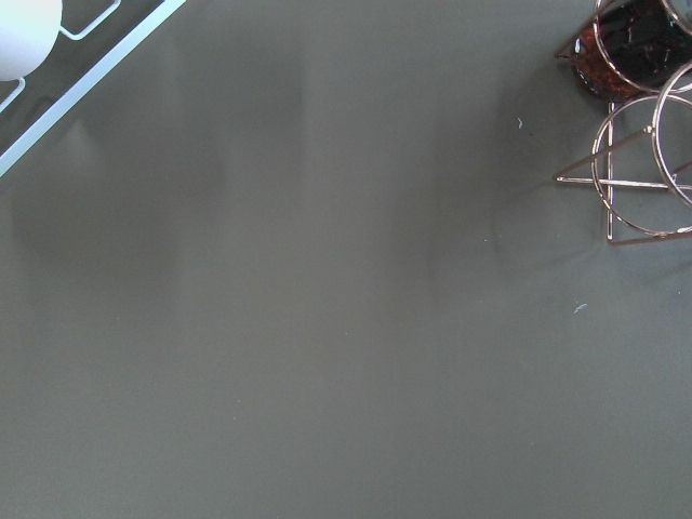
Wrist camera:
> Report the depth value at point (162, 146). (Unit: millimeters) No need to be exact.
In this image, the depth of point (162, 146) is roughly 356 millimeters.
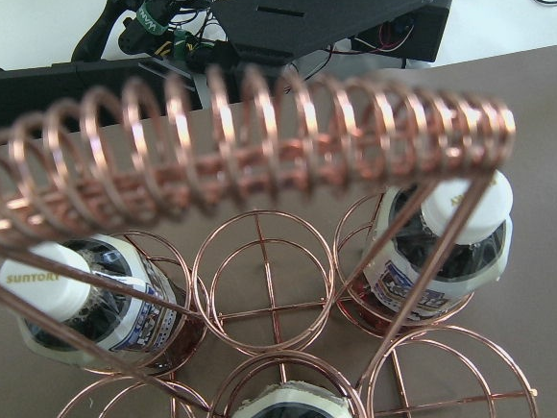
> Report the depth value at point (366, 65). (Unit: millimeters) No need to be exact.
In this image, the depth of point (366, 65) is roughly 593 millimeters.
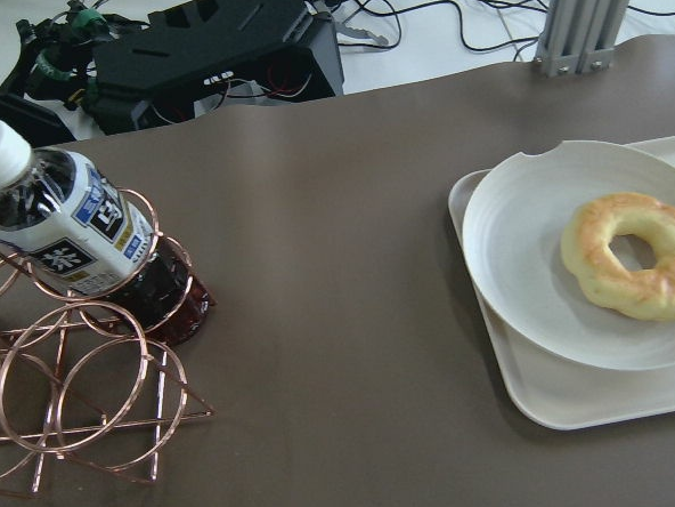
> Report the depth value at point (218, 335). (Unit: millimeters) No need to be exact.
In this image, the depth of point (218, 335) is roughly 423 millimeters.
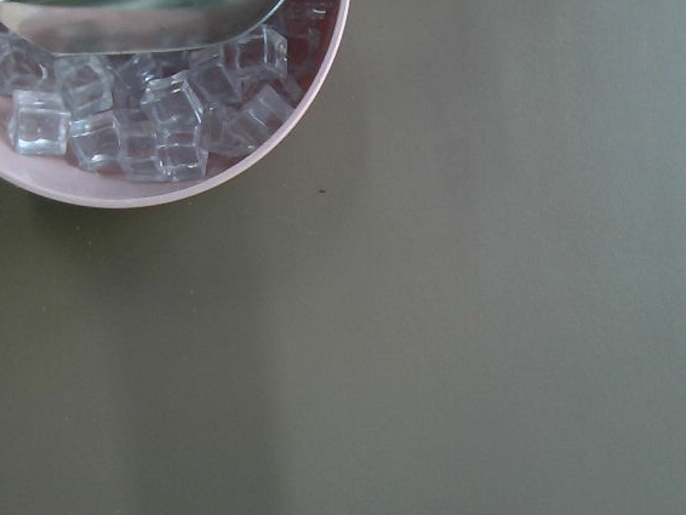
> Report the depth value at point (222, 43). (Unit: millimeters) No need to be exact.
In this image, the depth of point (222, 43) is roughly 250 millimeters.
